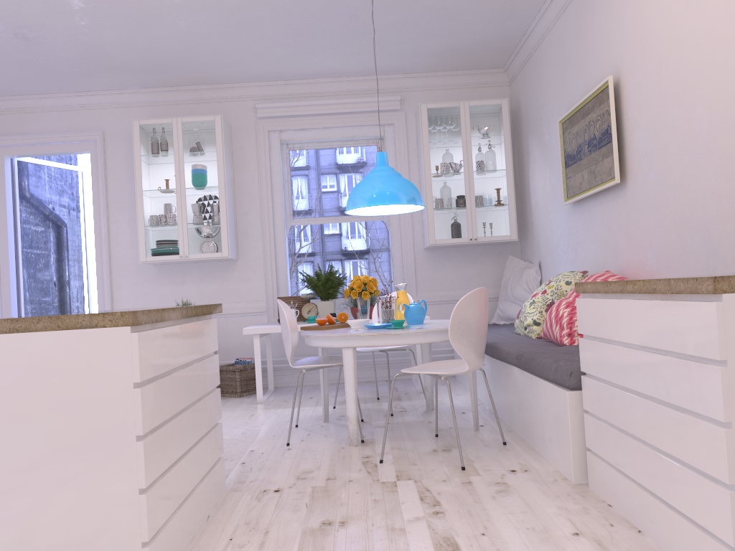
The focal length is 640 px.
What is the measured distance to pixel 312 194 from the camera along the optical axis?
6323mm

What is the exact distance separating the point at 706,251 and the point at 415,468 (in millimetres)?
1679

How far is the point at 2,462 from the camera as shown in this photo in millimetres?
1864

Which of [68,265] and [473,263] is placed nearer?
[473,263]

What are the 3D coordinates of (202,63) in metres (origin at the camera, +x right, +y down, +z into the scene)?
(-1.44, -1.85, 5.56)

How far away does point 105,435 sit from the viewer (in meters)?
1.87

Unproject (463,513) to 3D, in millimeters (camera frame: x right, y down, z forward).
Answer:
(361, 897, 2400)

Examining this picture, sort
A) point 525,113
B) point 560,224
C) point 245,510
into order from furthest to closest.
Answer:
point 525,113 > point 560,224 > point 245,510

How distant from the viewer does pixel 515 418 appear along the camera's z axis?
11.9 feet

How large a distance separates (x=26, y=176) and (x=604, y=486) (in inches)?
247

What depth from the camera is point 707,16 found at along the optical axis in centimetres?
278

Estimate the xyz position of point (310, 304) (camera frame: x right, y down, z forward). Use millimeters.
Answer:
(-511, 261, 5705)

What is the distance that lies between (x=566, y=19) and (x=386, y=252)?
209 inches

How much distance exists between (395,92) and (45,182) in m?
3.79

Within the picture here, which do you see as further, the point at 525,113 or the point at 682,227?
the point at 525,113

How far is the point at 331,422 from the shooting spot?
13.9 feet

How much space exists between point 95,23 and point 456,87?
3.26m

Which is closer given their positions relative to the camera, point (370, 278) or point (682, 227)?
point (682, 227)

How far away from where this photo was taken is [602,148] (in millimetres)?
3868

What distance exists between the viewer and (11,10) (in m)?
4.37

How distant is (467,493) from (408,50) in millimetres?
4089

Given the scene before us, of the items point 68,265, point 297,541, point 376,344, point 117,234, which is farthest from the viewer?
point 68,265

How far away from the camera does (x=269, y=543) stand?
87.5 inches
